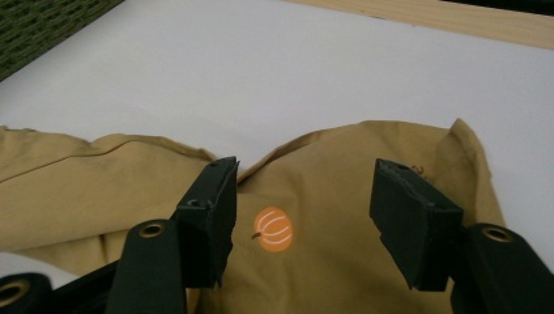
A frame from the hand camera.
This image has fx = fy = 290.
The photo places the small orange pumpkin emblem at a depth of 0.174 m.
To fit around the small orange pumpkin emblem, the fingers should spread 0.023 m.
